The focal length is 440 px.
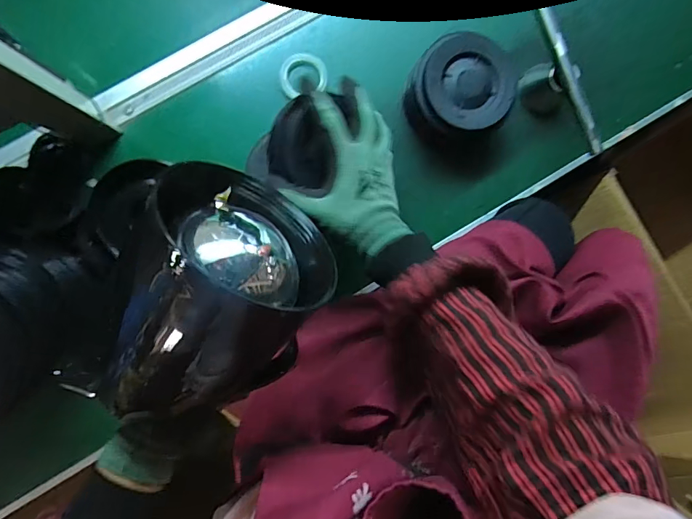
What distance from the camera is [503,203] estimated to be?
0.577 metres

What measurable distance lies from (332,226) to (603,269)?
1.079ft

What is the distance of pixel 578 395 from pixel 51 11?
0.668 m

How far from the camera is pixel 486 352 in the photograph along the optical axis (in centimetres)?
33.8

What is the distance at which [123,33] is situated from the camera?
527 mm

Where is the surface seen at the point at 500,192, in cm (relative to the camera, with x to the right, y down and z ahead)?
(20.1, -8.8, 57.5)

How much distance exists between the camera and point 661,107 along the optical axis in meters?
0.585

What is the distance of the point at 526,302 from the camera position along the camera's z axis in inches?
20.30

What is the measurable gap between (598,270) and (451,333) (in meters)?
0.268

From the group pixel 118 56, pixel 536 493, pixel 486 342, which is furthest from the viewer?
pixel 118 56

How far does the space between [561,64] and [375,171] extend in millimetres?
284

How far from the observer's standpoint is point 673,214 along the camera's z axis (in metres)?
1.067

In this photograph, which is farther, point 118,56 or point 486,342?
point 118,56

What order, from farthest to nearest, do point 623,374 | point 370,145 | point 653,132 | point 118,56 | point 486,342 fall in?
point 653,132 > point 118,56 > point 623,374 > point 370,145 > point 486,342

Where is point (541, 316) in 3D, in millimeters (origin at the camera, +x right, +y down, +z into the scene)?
(214, 62, 484)

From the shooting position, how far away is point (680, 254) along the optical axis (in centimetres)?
107.9

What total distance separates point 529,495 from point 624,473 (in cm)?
5.9

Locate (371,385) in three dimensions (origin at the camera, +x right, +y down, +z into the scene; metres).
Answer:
(0.025, 0.127, 0.445)

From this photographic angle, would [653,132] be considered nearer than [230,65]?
No

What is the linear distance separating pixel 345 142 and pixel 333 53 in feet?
0.597

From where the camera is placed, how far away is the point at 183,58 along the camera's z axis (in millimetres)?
519

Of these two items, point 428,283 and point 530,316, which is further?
point 530,316

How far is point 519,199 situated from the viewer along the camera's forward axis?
0.578 metres
